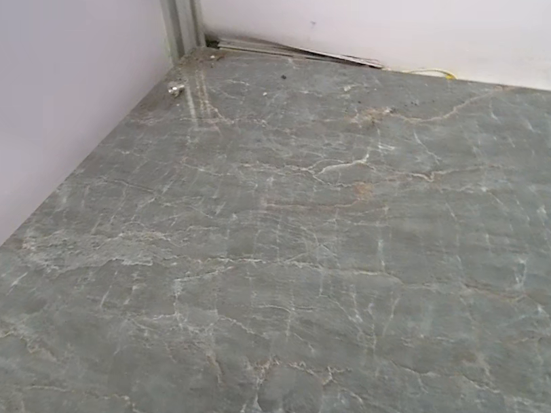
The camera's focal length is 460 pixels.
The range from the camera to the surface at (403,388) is 23 centimeters.
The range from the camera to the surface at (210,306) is 26 centimeters.
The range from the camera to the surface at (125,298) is 27 centimeters.
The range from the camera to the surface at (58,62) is 37 centimeters.
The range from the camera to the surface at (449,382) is 23 centimeters.
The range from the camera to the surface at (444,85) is 42 centimeters.
